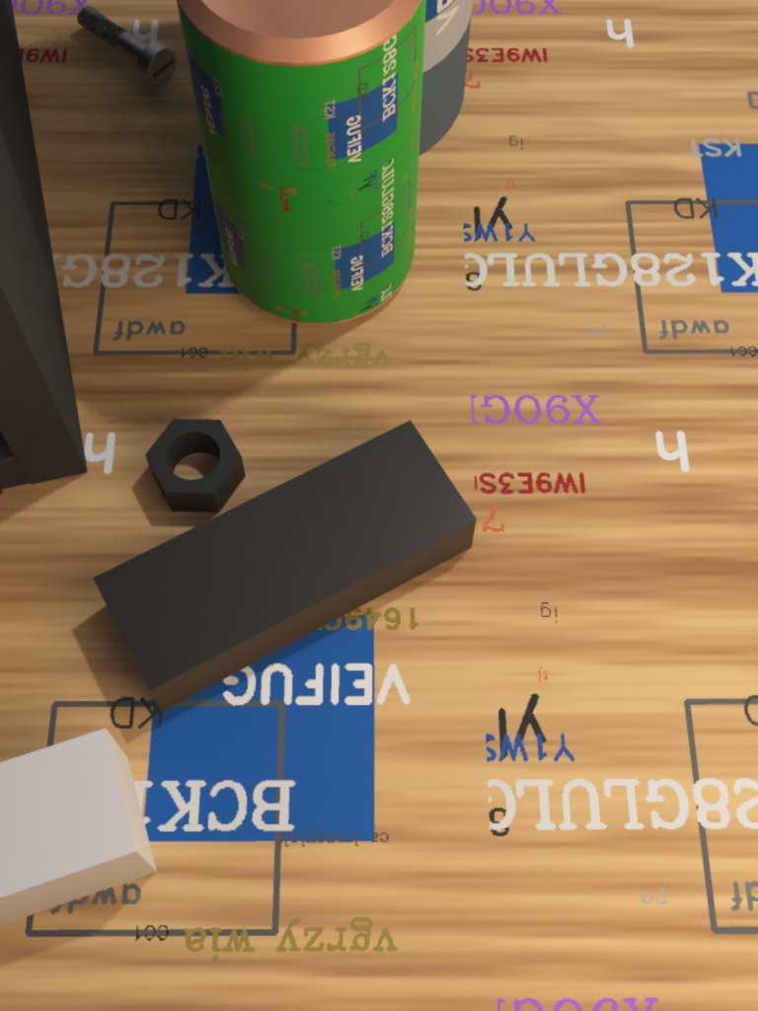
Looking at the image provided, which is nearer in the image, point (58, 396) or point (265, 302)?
point (58, 396)

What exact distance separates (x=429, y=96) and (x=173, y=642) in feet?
0.688

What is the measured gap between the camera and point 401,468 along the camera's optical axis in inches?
14.20

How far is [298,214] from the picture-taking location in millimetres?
352

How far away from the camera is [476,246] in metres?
0.422

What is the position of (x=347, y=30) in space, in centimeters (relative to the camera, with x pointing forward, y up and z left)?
(30.0, 11.8, 0.8)

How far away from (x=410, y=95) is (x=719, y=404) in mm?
144

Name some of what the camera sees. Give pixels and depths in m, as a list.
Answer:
- bolt (146,56): 0.442 m
- nut (185,444): 0.379 m

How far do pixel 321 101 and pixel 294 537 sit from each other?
4.74 inches

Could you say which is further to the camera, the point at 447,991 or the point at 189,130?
the point at 189,130

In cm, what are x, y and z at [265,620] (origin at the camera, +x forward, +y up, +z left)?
(34.0, -3.2, 3.2)

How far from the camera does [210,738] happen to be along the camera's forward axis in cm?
34.6

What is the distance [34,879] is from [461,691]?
12.7cm

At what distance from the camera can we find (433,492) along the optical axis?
35.7 cm

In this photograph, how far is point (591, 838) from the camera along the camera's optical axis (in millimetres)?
334

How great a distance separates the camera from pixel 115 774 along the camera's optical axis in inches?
12.22

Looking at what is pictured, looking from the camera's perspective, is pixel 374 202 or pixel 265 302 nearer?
pixel 374 202

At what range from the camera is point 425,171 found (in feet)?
1.433
